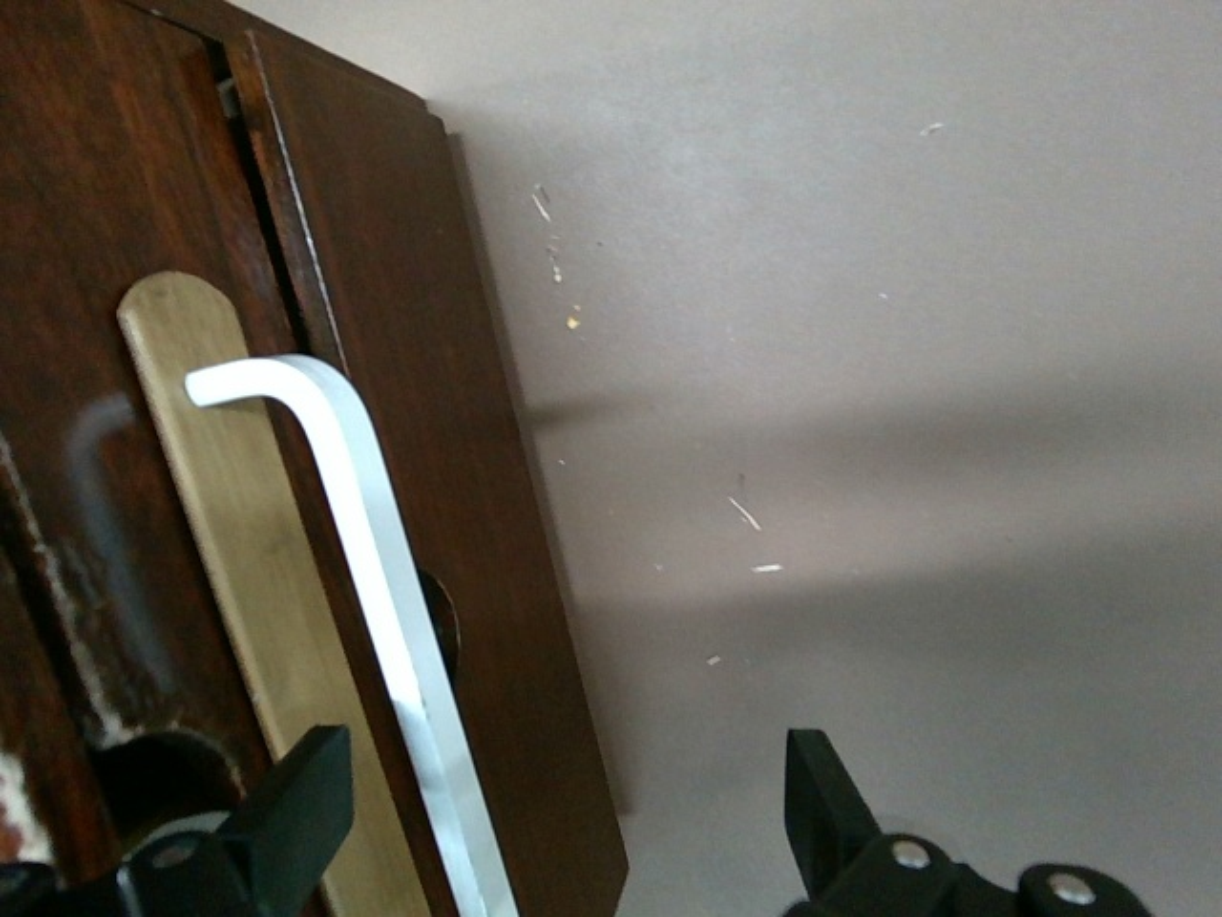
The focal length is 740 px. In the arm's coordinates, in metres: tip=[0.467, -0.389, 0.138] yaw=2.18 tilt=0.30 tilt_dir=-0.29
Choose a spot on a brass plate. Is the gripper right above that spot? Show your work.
Brass plate: pixel (231, 514)
Going straight down, the gripper lands at: (676, 525)
Gap right in the picture ~ -0.067 m
Gap up in the picture ~ 0.054 m
Picture right, in the arm's axes = (cos(yaw), sin(yaw)) = (cos(2.18), sin(2.18)) = (-0.572, 0.820)
Picture up, in the arm's axes = (-sin(yaw), cos(yaw)) = (-0.820, -0.572)
Move = gap right * picture right + gap up * picture up = -0.067 * (-0.572, 0.820) + 0.054 * (-0.820, -0.572) = (-0.006, -0.086) m
New position = tip + move = (0.467, -0.389) + (-0.006, -0.086) = (0.461, -0.475) m
Distance to move = sqrt((-0.006)**2 + (-0.086)**2) = 0.086 m
Lined up (within 0.02 m)? 0.086 >= 0.02, so no
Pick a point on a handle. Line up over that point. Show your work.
Handle: pixel (365, 514)
Going straight down, the gripper lands at: (676, 525)
Gap right in the picture ~ -0.039 m
Gap up in the picture ~ 0.055 m
Picture right, in the arm's axes = (cos(yaw), sin(yaw)) = (cos(2.18), sin(2.18)) = (-0.572, 0.820)
Picture up, in the arm's axes = (-sin(yaw), cos(yaw)) = (-0.820, -0.572)
Move = gap right * picture right + gap up * picture up = -0.039 * (-0.572, 0.820) + 0.055 * (-0.820, -0.572) = (-0.023, -0.063) m
New position = tip + move = (0.467, -0.389) + (-0.023, -0.063) = (0.444, -0.452) m
Distance to move = sqrt((-0.023)**2 + (-0.063)**2) = 0.067 m
Lined up already (within 0.02 m)? 0.067 >= 0.02, so no
